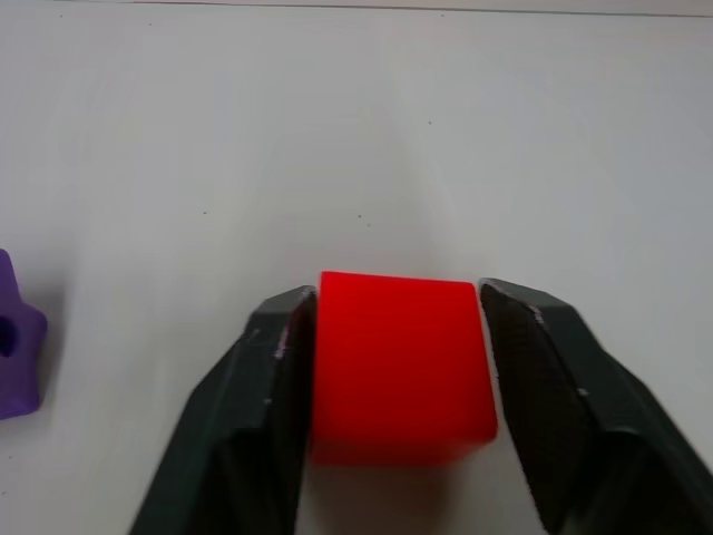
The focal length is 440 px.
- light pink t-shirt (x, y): No light pink t-shirt visible
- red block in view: True
